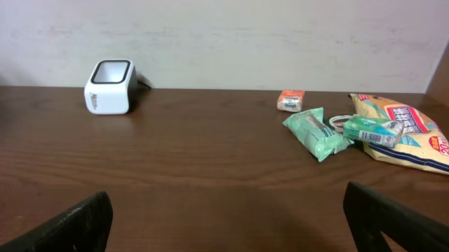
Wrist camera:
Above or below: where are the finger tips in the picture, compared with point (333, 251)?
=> above
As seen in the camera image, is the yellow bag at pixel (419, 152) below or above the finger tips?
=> above
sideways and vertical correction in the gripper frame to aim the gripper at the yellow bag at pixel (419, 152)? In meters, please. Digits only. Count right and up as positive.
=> (+0.300, -0.111)
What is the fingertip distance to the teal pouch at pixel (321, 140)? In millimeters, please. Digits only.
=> 314
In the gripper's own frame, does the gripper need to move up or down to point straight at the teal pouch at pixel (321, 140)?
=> down
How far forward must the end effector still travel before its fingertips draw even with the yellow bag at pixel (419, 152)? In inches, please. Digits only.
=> 8.9
